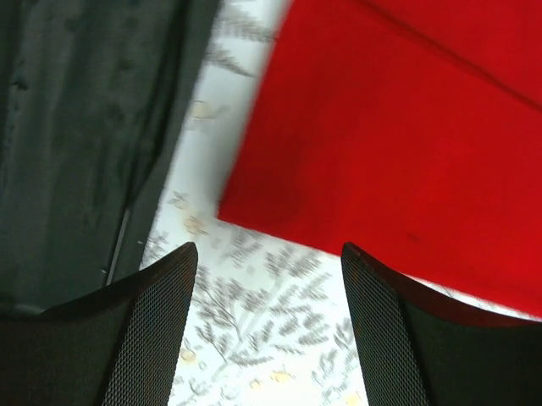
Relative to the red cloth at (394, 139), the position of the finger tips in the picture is lower.
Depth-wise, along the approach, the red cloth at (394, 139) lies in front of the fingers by 2.4 inches.
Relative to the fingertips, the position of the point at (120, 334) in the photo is lower.
